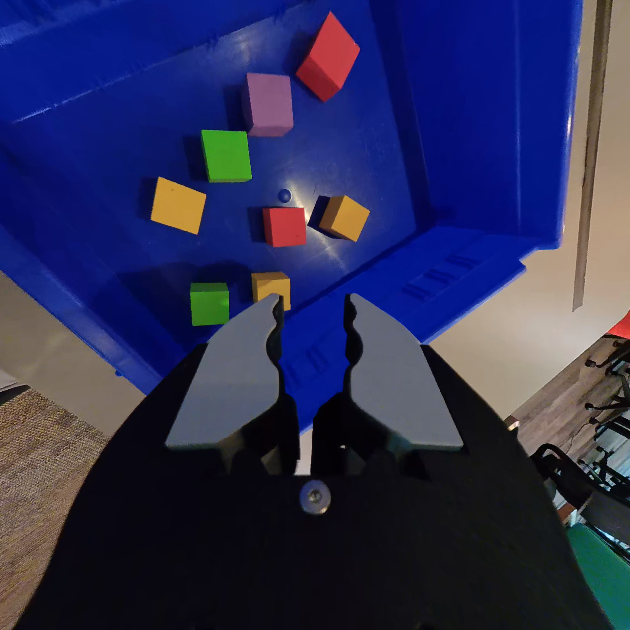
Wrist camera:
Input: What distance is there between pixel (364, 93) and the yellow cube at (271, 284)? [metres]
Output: Roughly 0.158 metres
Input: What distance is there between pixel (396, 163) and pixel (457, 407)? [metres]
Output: Roughly 0.221 metres
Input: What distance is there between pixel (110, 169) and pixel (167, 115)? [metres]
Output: Roughly 0.047 metres
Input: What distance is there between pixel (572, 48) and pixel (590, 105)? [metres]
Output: Roughly 0.252 metres
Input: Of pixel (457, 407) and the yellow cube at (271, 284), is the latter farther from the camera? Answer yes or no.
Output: Yes
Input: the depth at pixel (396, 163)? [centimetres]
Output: Roughly 22.6 centimetres
